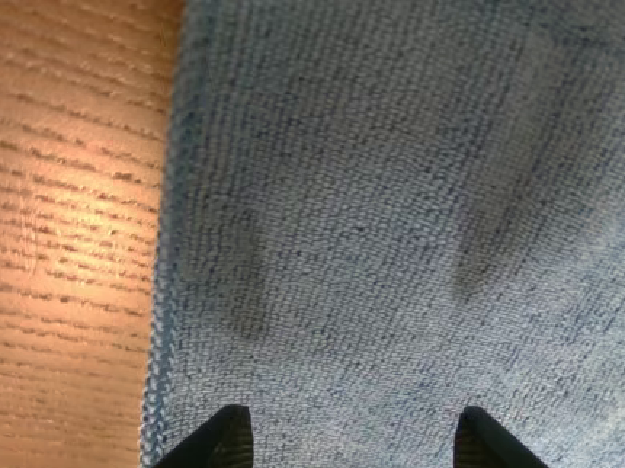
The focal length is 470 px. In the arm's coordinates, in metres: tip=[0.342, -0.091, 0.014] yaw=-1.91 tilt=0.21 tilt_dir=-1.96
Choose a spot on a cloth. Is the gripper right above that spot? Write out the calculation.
Cloth: pixel (486, 201)
Going straight down, the gripper lands at: (324, 352)
Error right in the picture ≈ 0.037 m
Error up in the picture ≈ 0.037 m
Picture right, in the arm's axes = (cos(yaw), sin(yaw)) = (cos(-1.91), sin(-1.91)) = (-0.333, -0.943)
Picture up, in the arm's axes = (-sin(yaw), cos(yaw)) = (0.943, -0.333)
Move = error right * picture right + error up * picture up = 0.037 * (-0.333, -0.943) + 0.037 * (0.943, -0.333) = (0.023, -0.047) m
Target = tip + move = (0.342, -0.091) + (0.023, -0.047) = (0.365, -0.138) m
Length of the move = sqrt(0.023^2 + (-0.047)^2) = 0.052 m
Lined up (within 0.02 m)? 0.052 >= 0.02, so no
